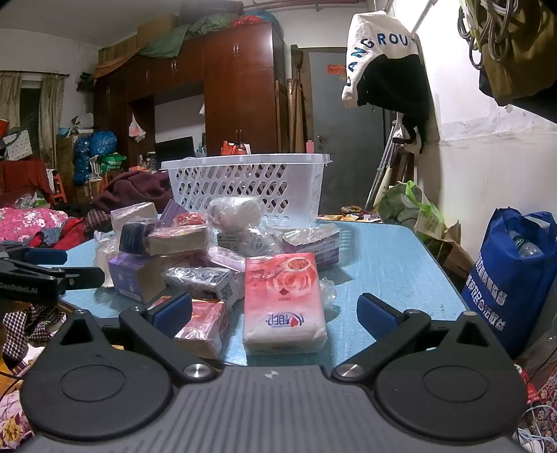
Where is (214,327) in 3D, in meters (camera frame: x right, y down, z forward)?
(-0.042, 0.064, 0.166)

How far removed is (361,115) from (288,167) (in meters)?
2.584

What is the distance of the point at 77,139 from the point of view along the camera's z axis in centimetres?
262.7

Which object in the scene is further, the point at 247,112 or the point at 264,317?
the point at 247,112

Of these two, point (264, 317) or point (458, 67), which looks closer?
point (264, 317)

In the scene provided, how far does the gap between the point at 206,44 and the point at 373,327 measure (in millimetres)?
3116

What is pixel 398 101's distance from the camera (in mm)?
1086

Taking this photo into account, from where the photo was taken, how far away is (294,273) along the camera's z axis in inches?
7.43

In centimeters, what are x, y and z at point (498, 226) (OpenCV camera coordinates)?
(54.2, -1.8, 45.8)

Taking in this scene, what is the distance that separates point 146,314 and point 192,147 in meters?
3.176

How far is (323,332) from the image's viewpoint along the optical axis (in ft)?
0.511

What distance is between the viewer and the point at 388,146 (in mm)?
1771

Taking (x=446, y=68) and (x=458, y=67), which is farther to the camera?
(x=446, y=68)

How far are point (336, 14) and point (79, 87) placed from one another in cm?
387.5

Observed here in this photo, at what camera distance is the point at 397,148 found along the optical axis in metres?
1.626

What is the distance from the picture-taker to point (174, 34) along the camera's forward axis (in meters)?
2.224

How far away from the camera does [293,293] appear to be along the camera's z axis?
175 mm

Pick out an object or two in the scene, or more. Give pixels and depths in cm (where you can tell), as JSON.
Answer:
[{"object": "pink tissue pack", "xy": [282, 303], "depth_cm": 17.0}, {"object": "red packet", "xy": [205, 324], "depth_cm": 16.4}, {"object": "blue bag", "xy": [515, 275]}, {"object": "brown wardrobe", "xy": [237, 91], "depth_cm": 235.5}]
